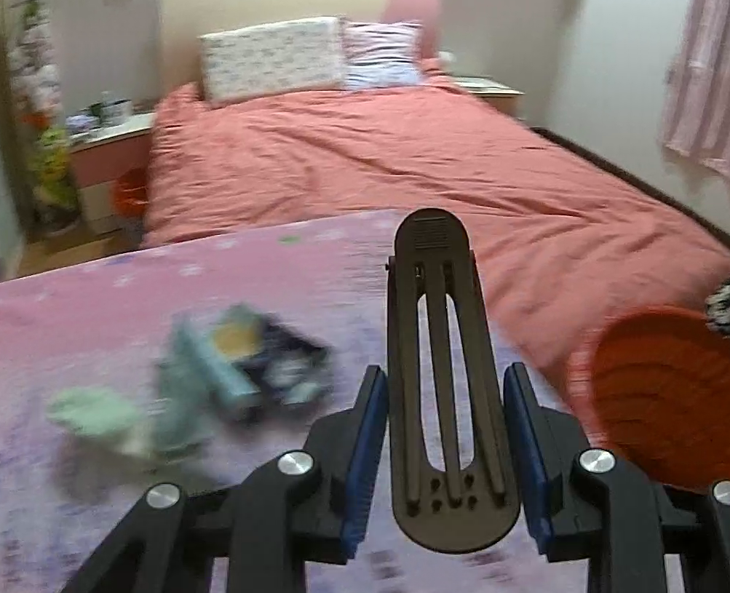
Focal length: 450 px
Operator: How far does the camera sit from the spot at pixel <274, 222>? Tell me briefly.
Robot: 1.02 m or so.
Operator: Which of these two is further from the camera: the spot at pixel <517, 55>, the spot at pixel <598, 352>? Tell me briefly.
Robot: The spot at pixel <517, 55> lies farther out.
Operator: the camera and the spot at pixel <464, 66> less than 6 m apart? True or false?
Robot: true
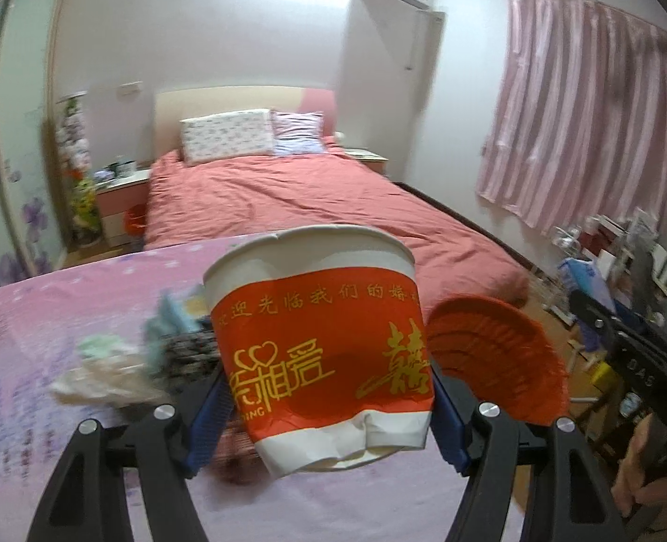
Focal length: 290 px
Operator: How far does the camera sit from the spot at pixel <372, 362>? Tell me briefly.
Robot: 0.08 m or so.
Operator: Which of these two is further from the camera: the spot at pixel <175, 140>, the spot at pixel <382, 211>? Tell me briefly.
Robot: The spot at pixel <175, 140> lies farther out.
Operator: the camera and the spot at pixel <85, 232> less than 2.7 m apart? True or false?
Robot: true
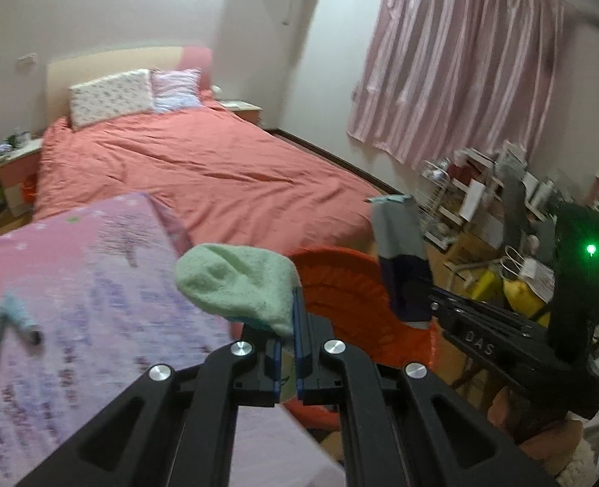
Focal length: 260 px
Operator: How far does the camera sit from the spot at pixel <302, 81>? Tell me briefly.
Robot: 2.62 m or so.
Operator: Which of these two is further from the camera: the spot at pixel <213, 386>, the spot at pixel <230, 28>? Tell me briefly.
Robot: The spot at pixel <230, 28> lies farther out.
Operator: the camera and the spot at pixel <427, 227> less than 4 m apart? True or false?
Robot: true
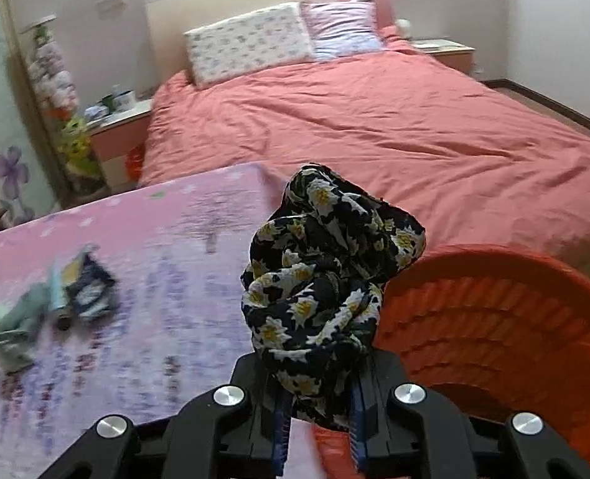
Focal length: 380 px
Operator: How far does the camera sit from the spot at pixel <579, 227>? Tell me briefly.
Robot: 0.68 m or so.
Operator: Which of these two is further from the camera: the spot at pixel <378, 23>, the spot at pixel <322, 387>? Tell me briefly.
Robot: The spot at pixel <378, 23> lies farther out.
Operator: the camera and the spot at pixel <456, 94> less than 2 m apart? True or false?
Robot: true
